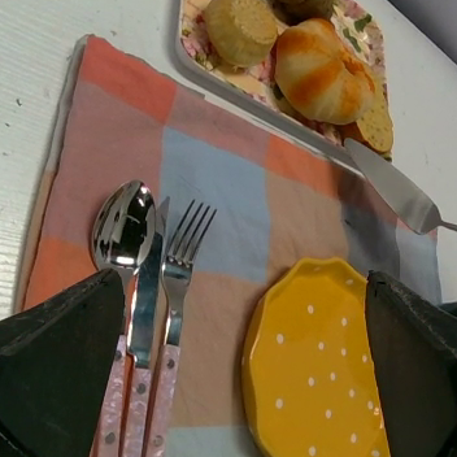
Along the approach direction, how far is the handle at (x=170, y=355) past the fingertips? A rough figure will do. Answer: It's 6 cm.
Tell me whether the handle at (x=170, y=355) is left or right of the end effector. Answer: That's left.
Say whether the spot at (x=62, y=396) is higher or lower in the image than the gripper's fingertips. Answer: In the image, the spot at (x=62, y=396) appears lower than the gripper's fingertips.
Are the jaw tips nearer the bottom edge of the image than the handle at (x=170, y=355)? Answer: No.
